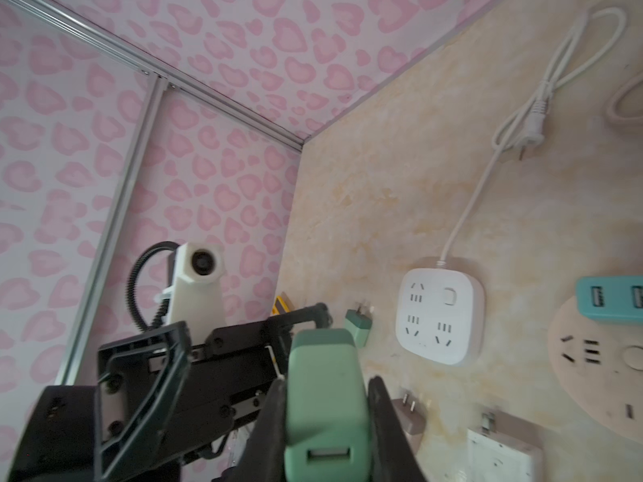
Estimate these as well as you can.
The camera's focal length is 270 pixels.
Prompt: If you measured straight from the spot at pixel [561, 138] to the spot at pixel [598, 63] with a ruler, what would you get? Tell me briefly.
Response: Best guess: 7.2 centimeters.

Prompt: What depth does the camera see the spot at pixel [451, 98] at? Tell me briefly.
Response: 40.2 centimeters or so.

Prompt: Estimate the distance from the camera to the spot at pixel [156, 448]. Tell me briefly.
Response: Depth: 14.1 centimeters.

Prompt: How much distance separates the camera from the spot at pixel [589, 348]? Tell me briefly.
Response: 20.0 centimeters, roughly.

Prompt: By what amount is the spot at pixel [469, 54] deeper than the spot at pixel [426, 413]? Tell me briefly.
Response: 7.2 centimeters more distance.

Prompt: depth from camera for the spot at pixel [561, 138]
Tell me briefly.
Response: Depth: 27.2 centimeters.

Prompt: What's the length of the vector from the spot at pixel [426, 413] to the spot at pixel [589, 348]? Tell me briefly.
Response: Straight line: 18.6 centimeters.

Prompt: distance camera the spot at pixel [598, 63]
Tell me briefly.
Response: The camera is 26.1 centimeters from the spot at pixel [598, 63].

